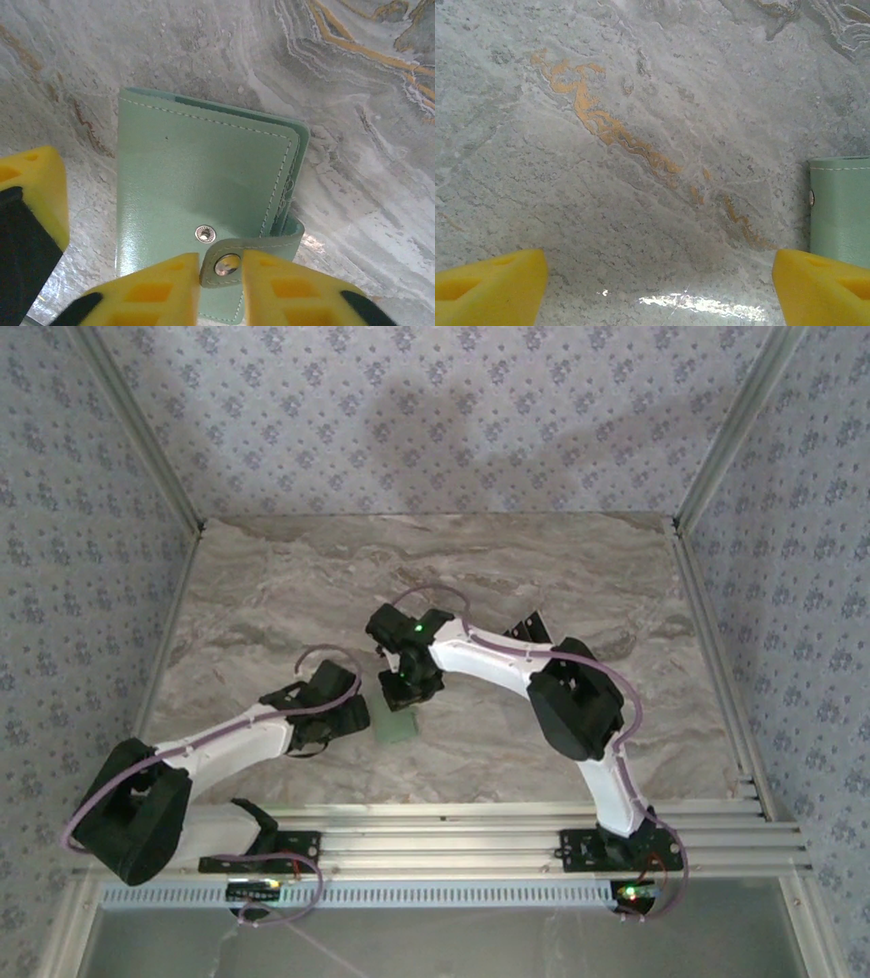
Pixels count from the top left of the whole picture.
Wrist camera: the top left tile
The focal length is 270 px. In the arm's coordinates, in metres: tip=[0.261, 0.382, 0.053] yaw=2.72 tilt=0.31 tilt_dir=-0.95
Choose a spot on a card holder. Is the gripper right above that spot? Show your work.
Card holder: pixel (204, 170)
Spot straight below the gripper: (221, 263)
Offset right in the image ≈ -0.011 m
Offset up in the image ≈ 0.028 m
Image right, in the arm's axes = (cos(yaw), sin(yaw)) = (cos(2.72), sin(2.72)) = (-0.912, 0.409)
Image up, in the arm's axes = (-sin(yaw), cos(yaw)) = (-0.409, -0.912)
Move = offset right × image right + offset up × image up = -0.011 × (-0.912, 0.409) + 0.028 × (-0.409, -0.912) = (-0.001, -0.030) m
Goal = tip + move = (0.261, 0.382) + (-0.001, -0.030) = (0.260, 0.352) m
Length of the move = √((-0.001)² + (-0.030)²) = 0.030 m
Lined up (within 0.02 m)? 0.030 ≥ 0.02, so no
